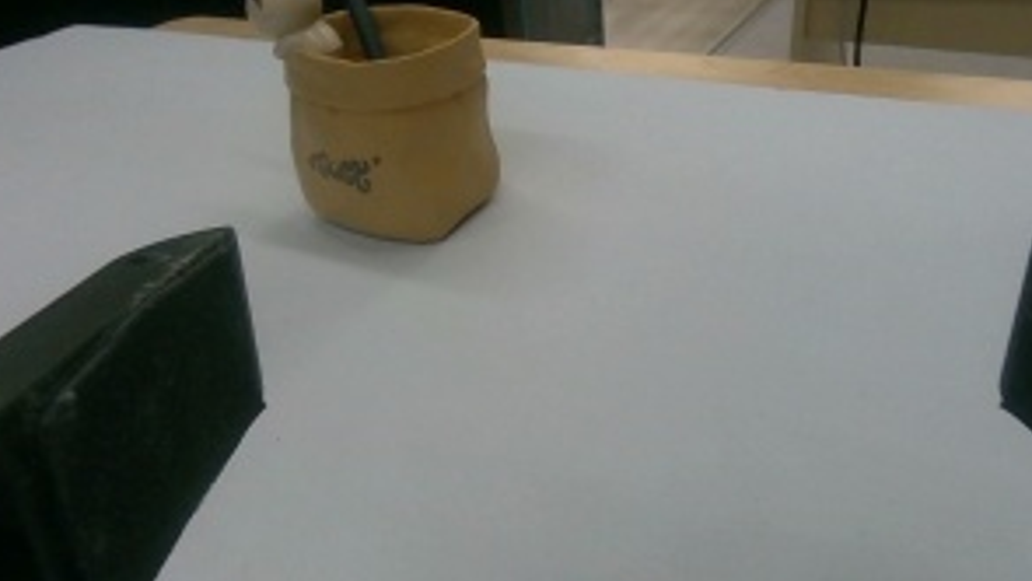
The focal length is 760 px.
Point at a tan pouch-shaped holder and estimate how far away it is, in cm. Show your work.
Position in the image: (393, 120)
Endpoints: (290, 139), (487, 112)
Apparent span = √((487 − 290)² + (139 − 112)²) = 199 px
Actual span ≈ 8.0 cm
Depth = focal length × actual span ÷ apparent span = 760 × 8.0 ÷ 199 = 30.6 cm
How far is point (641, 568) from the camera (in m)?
0.178
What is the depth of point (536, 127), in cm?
40.1
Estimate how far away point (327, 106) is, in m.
0.283
